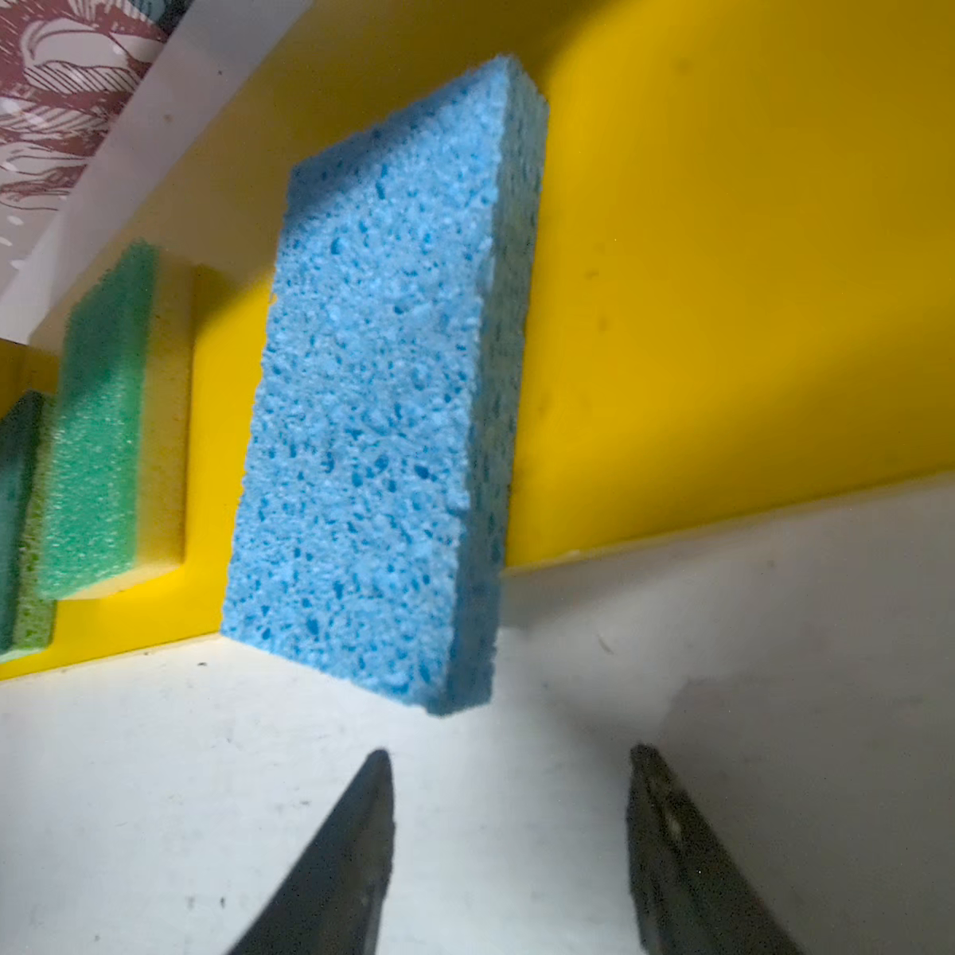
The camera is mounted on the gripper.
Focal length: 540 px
Q1. Does the end effector have to travel left to line up with the blue sponge seen at (375, 502)? True or false?
A1. true

Q2. Quick one: fingertip distance to the green-topped sponge seen at (3, 631)?
A2. roughly 25.5 centimetres

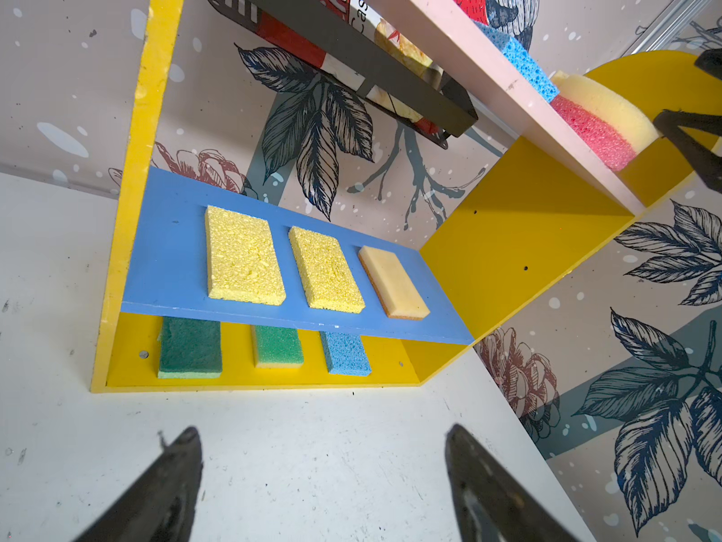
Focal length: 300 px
Q3. Does the end effector have to travel left to line up with the blue sponge seen at (343, 347)? True or false?
A3. false

Q4. Quick one: fingertip distance to the blue board seen at (165, 287)?
A4. roughly 22.7 centimetres

